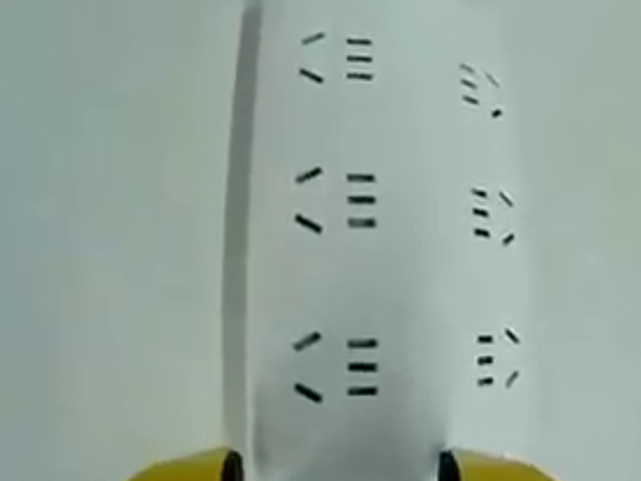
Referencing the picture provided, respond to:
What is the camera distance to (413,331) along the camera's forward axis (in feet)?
0.427

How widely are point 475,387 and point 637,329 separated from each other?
0.409 feet

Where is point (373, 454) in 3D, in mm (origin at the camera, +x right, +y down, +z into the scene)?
(14, 56, 120)

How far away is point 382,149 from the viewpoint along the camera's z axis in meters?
0.138

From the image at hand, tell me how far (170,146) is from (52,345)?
71 mm

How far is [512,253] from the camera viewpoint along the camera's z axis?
150 mm

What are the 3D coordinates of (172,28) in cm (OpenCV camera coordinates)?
(-5.2, -7.4, 15.5)

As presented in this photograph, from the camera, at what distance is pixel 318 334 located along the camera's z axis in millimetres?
127

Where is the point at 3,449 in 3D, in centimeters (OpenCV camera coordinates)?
(-9.7, 6.2, 11.6)

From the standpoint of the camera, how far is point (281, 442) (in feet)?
0.400

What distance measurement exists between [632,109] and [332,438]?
0.236m

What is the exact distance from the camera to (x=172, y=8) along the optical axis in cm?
15.6

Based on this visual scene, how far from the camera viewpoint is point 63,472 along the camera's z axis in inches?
4.73

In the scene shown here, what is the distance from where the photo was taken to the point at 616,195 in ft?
0.680

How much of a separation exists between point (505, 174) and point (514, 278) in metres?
0.035

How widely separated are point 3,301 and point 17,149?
48 millimetres

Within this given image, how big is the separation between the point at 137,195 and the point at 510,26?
7.11 inches

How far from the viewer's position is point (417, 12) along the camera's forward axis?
152 mm

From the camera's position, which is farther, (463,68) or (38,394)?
(463,68)

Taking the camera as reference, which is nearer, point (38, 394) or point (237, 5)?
point (38, 394)
